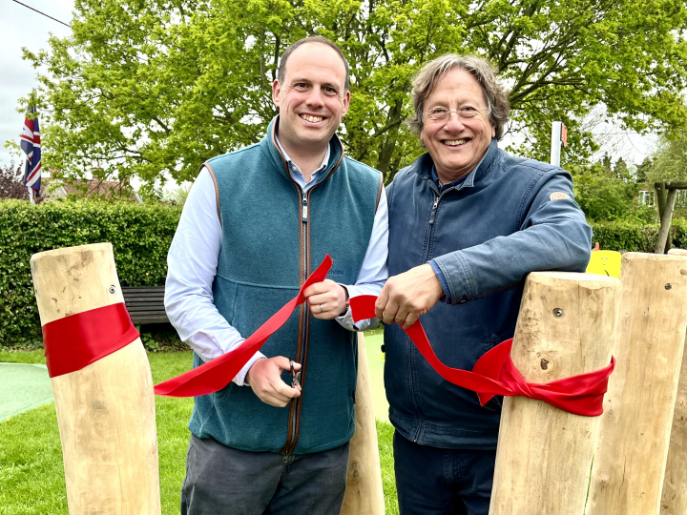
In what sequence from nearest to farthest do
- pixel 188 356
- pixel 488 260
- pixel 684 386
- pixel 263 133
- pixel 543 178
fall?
pixel 488 260 → pixel 543 178 → pixel 684 386 → pixel 188 356 → pixel 263 133

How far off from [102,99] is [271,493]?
47.2 ft

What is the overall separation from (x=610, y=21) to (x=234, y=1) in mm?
7668

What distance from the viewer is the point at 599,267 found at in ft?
13.6

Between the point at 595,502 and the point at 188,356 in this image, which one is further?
the point at 188,356

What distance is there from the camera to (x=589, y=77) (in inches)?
498

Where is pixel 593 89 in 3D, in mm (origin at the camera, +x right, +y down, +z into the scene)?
(5461, -3686, 13044)

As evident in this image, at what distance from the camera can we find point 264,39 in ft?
38.7

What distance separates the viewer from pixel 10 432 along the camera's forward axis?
5.33 m

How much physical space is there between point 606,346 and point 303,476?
1.11 m

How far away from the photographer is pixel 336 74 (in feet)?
6.98

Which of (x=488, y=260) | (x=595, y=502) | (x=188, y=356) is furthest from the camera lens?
(x=188, y=356)

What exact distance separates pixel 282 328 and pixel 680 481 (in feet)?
8.34

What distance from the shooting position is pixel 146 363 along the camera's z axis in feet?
5.67

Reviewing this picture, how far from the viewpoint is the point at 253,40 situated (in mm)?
12444

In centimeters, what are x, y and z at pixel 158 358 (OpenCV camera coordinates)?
(-272, 149, 902)

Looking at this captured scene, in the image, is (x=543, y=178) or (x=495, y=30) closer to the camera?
(x=543, y=178)

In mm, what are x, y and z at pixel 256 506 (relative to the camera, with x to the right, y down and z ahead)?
(-291, 833, 2026)

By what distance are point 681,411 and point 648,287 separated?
1150 mm

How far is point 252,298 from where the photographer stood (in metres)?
2.01

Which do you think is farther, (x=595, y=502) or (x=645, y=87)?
(x=645, y=87)

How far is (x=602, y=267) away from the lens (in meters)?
4.14

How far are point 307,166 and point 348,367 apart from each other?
28.8 inches
